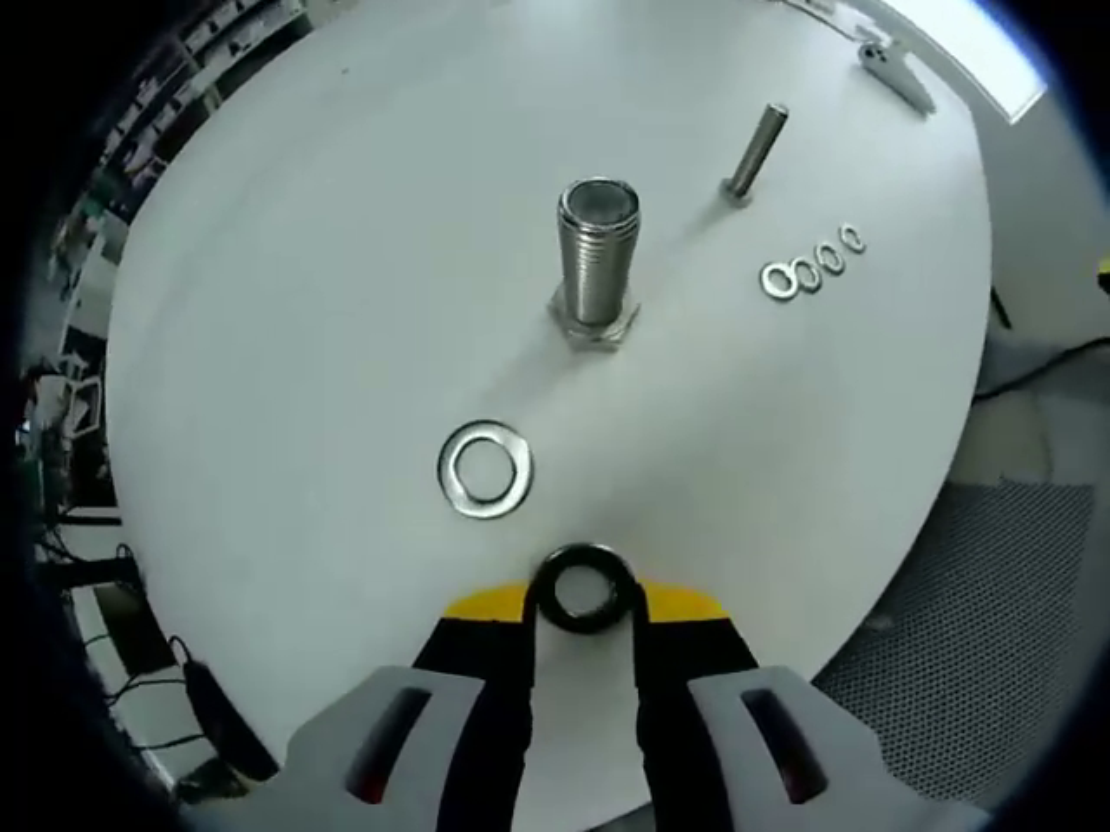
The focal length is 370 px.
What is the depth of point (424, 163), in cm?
14.9
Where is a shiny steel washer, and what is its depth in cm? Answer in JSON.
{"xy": [479, 432], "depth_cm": 13.1}
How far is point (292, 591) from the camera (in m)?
0.12
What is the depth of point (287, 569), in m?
0.12
